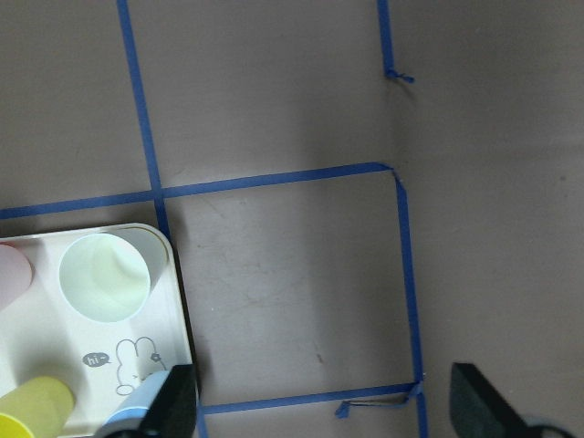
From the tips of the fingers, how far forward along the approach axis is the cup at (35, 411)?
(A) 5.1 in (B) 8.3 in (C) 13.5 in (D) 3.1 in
B
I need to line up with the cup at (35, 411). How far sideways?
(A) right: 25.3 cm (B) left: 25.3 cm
B
